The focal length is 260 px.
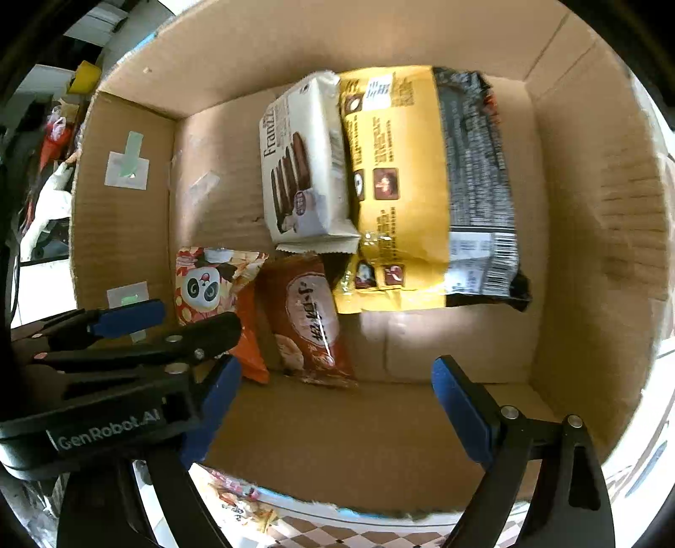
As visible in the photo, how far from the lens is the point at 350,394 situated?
0.159 meters

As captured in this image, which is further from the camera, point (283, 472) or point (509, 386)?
point (509, 386)

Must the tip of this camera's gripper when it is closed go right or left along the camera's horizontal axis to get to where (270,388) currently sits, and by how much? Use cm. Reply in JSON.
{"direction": "left", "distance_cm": 4.5}

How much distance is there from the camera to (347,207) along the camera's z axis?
0.135m

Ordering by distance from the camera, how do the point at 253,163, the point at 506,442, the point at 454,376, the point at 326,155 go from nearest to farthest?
the point at 506,442 → the point at 454,376 → the point at 326,155 → the point at 253,163

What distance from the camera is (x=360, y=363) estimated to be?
6.52 inches

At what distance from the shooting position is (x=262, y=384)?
0.169 metres

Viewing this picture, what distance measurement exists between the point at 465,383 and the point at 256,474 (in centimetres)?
9.7

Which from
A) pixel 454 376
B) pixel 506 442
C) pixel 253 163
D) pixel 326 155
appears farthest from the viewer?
pixel 253 163

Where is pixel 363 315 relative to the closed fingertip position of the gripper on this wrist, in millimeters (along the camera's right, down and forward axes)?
(16, -18, 33)

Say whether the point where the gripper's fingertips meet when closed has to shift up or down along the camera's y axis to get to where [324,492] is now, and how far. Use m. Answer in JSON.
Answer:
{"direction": "down", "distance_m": 0.049}

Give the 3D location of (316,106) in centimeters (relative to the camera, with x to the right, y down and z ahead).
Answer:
(-1.0, -9.4, 11.4)

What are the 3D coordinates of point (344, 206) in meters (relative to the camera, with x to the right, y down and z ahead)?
(0.005, -0.041, 0.133)

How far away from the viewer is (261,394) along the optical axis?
0.519 ft

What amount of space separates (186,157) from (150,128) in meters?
0.048

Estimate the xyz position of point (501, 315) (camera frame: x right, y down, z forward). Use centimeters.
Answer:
(10.4, 1.9, 14.0)

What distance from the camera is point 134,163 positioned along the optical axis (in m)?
0.147

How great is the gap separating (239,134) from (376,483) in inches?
8.98

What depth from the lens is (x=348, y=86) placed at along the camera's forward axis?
12.3 centimetres

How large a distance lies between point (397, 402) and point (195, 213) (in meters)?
0.200

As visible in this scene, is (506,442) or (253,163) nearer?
(506,442)

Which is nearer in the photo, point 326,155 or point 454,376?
point 454,376

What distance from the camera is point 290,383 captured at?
0.172 metres

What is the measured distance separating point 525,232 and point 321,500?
18.0 centimetres

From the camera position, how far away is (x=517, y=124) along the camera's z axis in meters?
0.116

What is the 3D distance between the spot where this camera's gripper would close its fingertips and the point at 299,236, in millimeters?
66

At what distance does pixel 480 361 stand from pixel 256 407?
14.6 cm
